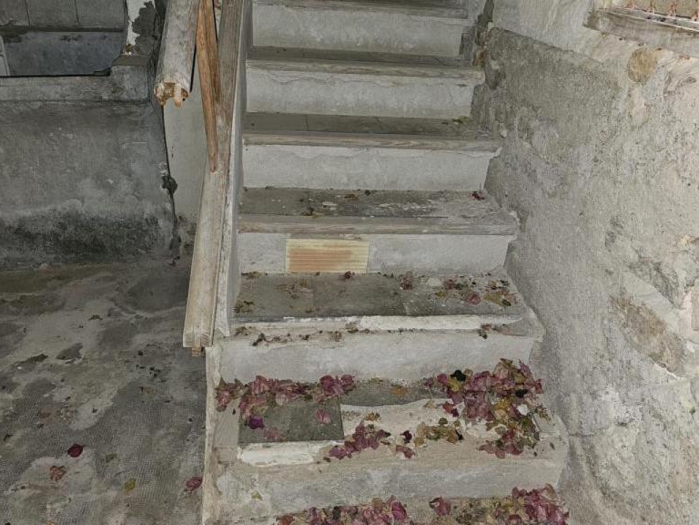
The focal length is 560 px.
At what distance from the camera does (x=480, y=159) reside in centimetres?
247

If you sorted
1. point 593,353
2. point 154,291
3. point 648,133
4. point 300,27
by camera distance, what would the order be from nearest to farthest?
point 648,133 → point 593,353 → point 300,27 → point 154,291

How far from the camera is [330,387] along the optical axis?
205 cm

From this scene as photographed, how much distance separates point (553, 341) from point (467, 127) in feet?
3.66

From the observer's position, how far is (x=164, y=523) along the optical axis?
6.59 feet

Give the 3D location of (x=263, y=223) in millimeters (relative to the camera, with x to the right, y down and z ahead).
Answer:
(-318, -144, 2100)

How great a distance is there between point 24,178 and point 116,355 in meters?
1.19

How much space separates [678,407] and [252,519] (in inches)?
53.9

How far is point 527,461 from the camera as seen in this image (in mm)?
1865

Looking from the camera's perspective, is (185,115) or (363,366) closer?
(363,366)

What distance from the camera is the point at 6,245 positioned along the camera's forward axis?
3378mm

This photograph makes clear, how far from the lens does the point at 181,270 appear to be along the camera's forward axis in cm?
349

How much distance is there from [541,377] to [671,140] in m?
1.03

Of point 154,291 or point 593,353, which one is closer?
point 593,353

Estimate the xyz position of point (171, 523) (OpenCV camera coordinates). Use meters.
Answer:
(-0.63, 0.92, 2.01)

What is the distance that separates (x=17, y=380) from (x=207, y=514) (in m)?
1.33

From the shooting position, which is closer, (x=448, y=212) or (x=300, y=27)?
(x=448, y=212)

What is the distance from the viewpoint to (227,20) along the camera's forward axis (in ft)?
6.75

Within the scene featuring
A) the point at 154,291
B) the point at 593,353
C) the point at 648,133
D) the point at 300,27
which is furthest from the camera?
the point at 154,291

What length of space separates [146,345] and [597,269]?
85.1 inches

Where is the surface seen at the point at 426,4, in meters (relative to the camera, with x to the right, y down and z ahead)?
(0.43, -1.42, 3.07)

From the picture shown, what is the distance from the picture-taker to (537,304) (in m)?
2.12

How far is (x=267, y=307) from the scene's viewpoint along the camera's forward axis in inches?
80.8
